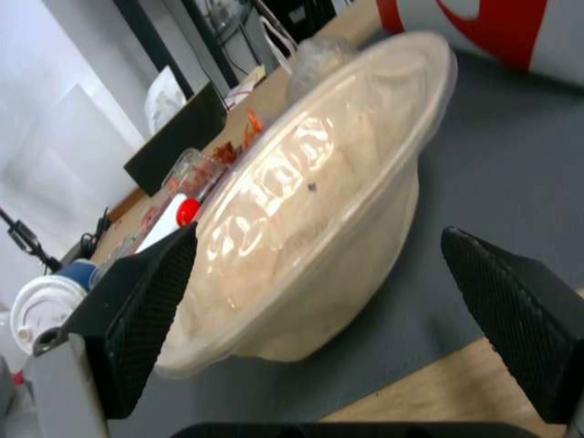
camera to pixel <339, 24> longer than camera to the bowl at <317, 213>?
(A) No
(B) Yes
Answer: (B) Yes
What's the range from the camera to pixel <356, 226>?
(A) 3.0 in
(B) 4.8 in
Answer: (B) 4.8 in
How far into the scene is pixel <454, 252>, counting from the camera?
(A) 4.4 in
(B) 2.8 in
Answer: (A) 4.4 in
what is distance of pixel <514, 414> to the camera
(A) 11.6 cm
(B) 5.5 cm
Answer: (A) 11.6 cm
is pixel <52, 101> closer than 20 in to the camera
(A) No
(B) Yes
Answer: (A) No
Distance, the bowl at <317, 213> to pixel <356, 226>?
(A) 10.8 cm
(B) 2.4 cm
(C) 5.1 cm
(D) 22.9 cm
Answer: (A) 10.8 cm
